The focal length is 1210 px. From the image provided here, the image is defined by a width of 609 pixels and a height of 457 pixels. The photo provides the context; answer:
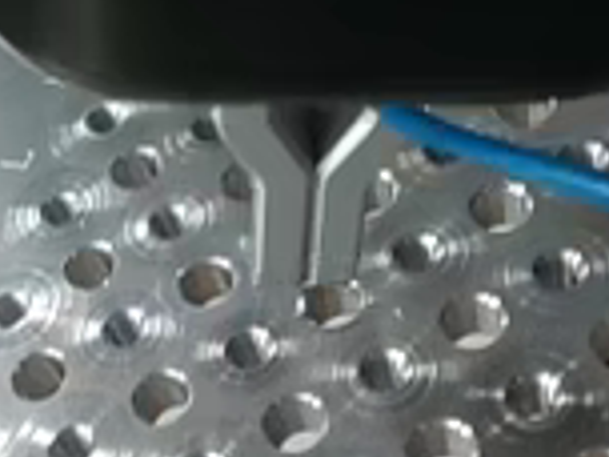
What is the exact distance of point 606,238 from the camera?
0.573ft

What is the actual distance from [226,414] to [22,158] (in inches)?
2.58

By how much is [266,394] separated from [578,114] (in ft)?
0.21

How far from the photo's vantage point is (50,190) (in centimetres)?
20.1

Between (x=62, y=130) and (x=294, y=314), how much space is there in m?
0.06

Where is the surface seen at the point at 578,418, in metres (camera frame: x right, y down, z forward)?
(0.035, 0.024, 0.159)

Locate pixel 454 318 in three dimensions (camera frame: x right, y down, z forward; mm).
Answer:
(21, 13, 172)

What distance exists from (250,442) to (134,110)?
70 millimetres

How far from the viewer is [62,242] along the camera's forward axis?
194 millimetres

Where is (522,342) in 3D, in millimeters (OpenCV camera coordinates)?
(29, 15, 167)

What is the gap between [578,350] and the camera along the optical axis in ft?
0.54

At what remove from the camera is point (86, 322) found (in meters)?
0.18

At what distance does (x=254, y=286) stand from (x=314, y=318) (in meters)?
0.01

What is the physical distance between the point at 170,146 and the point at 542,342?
0.07 meters

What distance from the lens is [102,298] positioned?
185 mm

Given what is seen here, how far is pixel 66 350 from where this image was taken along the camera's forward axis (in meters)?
0.18

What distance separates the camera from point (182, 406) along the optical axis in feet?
0.56

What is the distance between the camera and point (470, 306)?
0.17m
